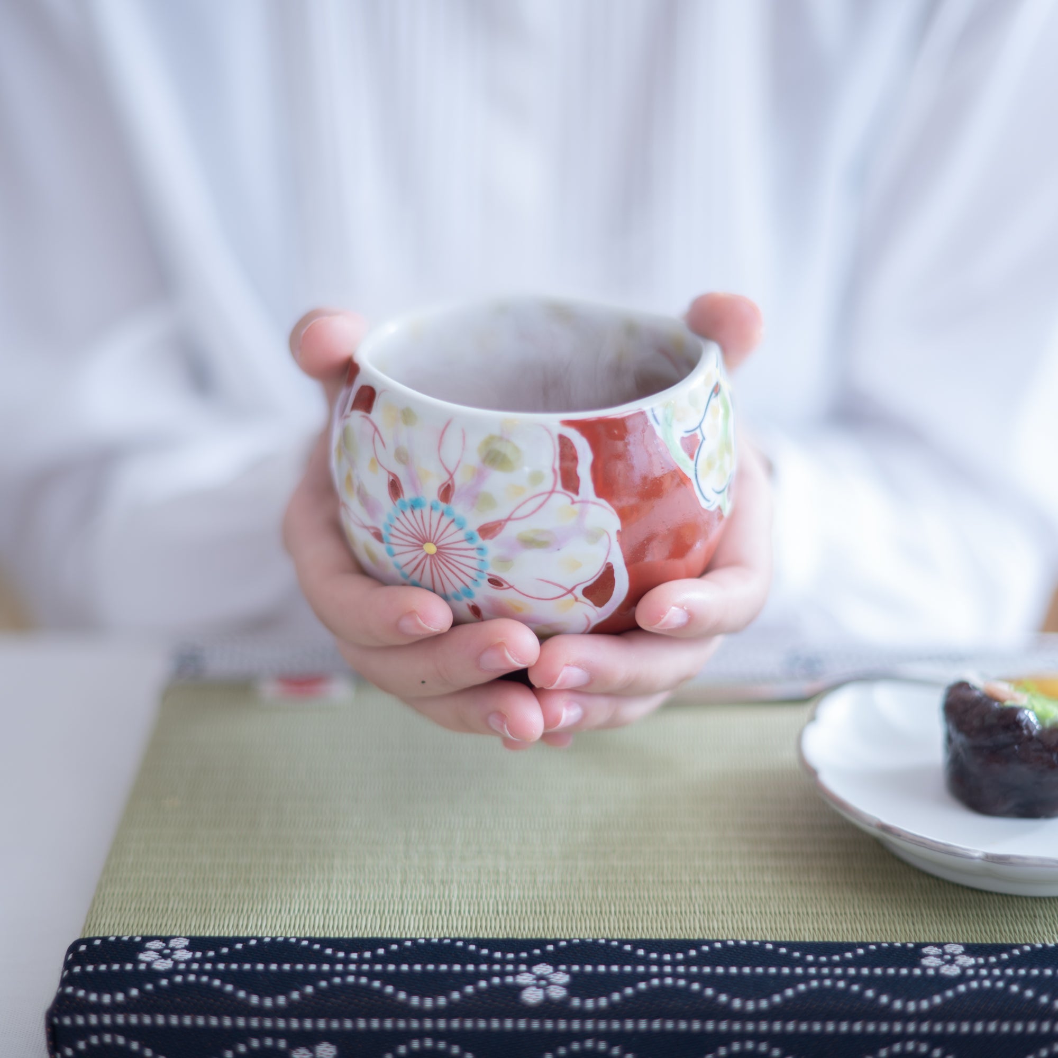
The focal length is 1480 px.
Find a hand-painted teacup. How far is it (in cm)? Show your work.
Position in the image: (535, 459)
Edge pixels: (332, 453), (732, 465)
Apparent size = sqrt((732 - 332)**2 + (465 - 453)**2) = 400 px
True size ~ 10.5 cm
Distance = focal length * true size / apparent size = 1480 * 10.5 / 400 = 38.9 cm
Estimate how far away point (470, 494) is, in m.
0.373
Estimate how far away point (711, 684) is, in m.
0.488
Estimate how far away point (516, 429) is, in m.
0.366
